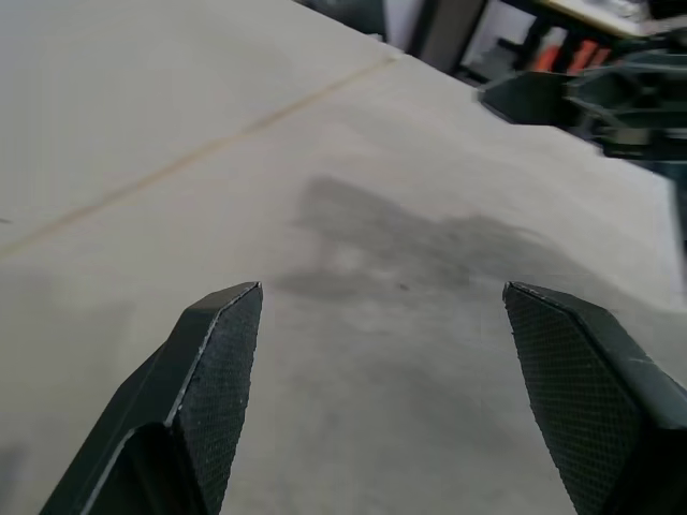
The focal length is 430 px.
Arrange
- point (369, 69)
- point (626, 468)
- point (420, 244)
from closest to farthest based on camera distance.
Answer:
point (626, 468) < point (420, 244) < point (369, 69)

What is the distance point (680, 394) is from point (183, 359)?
7.4 cm

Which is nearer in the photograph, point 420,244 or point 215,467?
point 215,467

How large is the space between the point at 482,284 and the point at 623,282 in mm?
137

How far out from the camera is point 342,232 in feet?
0.902

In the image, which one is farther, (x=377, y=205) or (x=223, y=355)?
(x=377, y=205)

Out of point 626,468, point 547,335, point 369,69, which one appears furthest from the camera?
point 369,69

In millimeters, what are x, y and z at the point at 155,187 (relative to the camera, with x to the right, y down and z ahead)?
(-120, -47, 265)

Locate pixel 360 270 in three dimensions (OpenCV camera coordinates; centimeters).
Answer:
(1.0, 0.6, 25.7)

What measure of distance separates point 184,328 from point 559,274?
311 mm

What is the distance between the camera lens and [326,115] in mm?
388

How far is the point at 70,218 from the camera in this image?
0.228 metres

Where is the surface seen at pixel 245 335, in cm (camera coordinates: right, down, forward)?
(-2.1, 1.6, 9.0)

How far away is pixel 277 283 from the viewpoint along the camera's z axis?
0.230 metres

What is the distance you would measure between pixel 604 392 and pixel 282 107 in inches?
14.36

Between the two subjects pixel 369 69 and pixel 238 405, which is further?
pixel 369 69

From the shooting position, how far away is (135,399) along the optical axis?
0.060 m

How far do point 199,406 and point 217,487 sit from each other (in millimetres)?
17

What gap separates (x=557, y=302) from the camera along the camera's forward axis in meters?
0.081

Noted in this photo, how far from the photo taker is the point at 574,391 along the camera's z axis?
7.2 centimetres

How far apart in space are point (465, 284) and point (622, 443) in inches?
8.73

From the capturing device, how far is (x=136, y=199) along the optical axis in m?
0.253

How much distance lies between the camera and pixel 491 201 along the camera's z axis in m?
0.358
